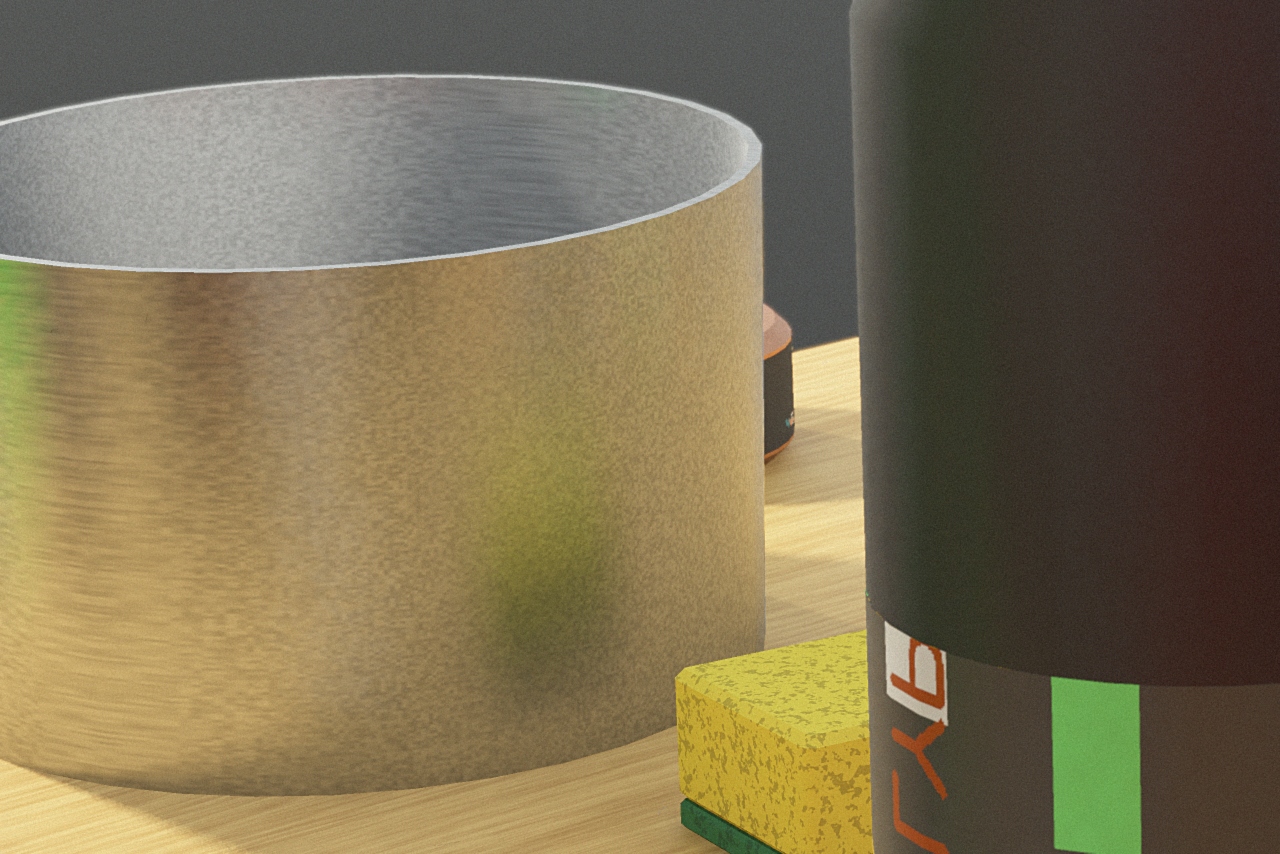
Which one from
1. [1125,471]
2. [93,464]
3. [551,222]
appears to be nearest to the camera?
[1125,471]

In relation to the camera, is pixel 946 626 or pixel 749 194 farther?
pixel 749 194

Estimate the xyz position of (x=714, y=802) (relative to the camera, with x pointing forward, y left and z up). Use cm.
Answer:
(99.5, -1.5, -7.6)

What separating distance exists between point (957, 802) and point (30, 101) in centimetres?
443.0

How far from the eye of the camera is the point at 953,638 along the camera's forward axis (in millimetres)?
619

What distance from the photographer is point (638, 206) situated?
1.169m

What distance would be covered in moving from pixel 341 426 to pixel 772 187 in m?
3.472

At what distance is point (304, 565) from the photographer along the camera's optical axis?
1.023 m

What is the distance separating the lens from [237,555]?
1023mm

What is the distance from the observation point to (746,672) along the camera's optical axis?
39.26 inches

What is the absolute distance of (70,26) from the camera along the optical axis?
5377 mm

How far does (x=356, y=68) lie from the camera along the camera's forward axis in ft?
16.688

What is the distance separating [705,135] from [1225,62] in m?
0.560

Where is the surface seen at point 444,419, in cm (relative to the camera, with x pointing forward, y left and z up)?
(101.9, 4.1, 0.2)

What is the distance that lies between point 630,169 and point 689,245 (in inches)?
4.83

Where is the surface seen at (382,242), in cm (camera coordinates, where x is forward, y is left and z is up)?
(120.3, 6.3, 4.5)

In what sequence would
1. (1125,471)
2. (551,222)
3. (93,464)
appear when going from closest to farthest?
1. (1125,471)
2. (93,464)
3. (551,222)

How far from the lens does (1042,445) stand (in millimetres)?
603

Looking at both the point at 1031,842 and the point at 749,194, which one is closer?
the point at 1031,842

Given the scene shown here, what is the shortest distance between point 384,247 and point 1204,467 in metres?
0.622

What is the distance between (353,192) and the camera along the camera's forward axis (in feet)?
3.937

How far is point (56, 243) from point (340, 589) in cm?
18.5
